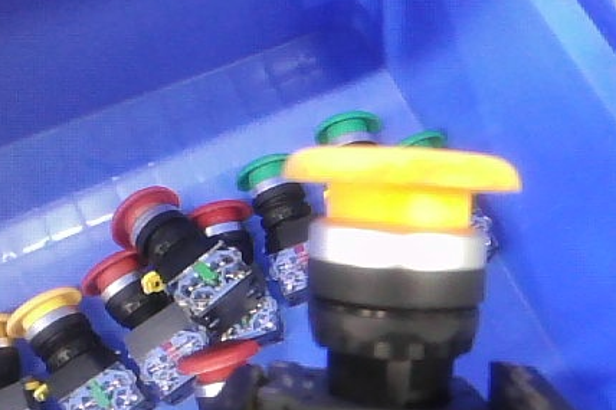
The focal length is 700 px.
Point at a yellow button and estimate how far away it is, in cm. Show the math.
Pixel: (409, 189)
Endpoints: (400, 227), (404, 148)
Span in pixels = sqrt((404 - 400)^2 + (227 - 148)^2) = 79 px
True span: about 1.1 cm
Depth = focal length * true span / span in pixels = 700 * 1.1 / 79 = 9.7 cm
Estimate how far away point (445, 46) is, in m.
0.355
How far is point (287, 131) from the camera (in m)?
0.426
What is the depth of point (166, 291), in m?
0.344
